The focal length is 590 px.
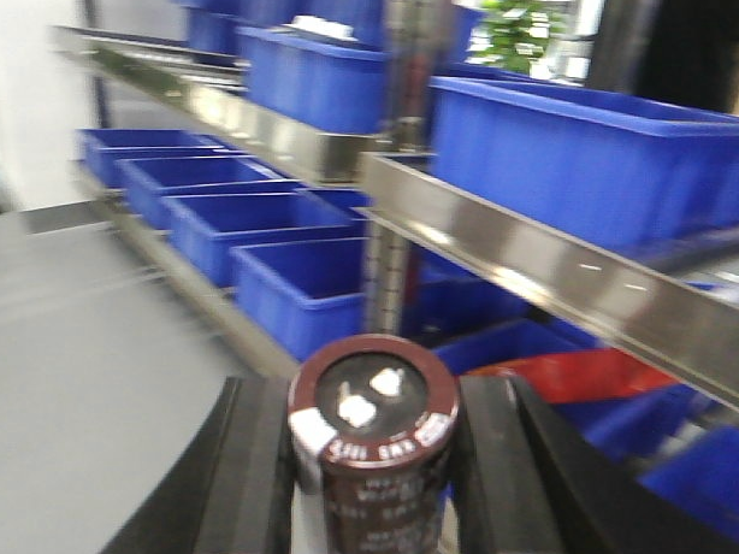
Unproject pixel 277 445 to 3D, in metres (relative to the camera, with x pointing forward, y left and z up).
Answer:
(0.091, 0.014, -0.025)

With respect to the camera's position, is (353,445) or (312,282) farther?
(312,282)

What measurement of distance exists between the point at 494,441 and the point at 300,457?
3.0cm

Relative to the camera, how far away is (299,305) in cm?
139.7

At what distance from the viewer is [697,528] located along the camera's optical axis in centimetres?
7.2

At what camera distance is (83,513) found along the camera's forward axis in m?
1.389

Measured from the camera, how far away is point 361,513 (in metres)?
0.093

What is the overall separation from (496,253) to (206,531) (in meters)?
0.765

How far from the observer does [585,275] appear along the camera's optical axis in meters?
0.727

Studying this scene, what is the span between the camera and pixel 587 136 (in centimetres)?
72.6

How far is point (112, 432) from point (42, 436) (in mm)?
223

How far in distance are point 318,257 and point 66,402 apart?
77.2cm

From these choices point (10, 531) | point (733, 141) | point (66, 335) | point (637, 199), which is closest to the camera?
point (637, 199)

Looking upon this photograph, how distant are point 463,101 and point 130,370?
1.171m

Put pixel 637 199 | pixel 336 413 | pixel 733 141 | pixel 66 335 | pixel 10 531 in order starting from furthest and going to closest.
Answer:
pixel 66 335 → pixel 10 531 → pixel 733 141 → pixel 637 199 → pixel 336 413

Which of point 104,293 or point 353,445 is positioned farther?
point 104,293

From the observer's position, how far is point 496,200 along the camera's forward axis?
0.857m

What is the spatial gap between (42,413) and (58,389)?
0.075 metres

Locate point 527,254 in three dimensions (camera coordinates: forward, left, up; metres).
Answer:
(0.785, -0.208, 0.029)

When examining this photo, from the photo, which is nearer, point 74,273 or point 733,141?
point 733,141

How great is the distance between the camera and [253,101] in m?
1.398

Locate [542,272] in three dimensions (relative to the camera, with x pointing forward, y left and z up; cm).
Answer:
(77.2, -22.3, 0.6)

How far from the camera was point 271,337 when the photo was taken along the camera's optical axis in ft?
5.153
